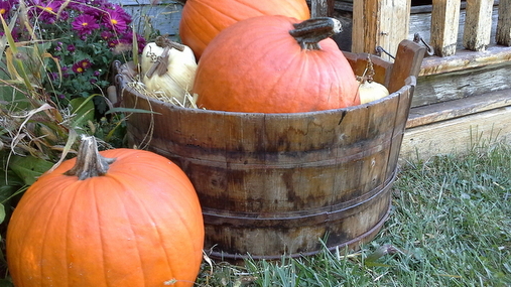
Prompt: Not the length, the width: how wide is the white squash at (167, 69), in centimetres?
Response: Probably around 12.0 centimetres.

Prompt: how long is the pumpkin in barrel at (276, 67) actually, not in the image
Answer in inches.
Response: I'd guess 11.5 inches.

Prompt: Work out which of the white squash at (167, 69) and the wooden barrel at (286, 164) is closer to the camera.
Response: The wooden barrel is closer to the camera.

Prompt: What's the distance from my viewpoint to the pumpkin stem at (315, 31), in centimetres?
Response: It's about 139.8 centimetres away.

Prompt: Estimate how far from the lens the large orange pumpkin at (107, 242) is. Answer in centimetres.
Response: Approximately 121.0 centimetres.

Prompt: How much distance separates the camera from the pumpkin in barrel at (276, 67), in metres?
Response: 1.389 metres, roughly.

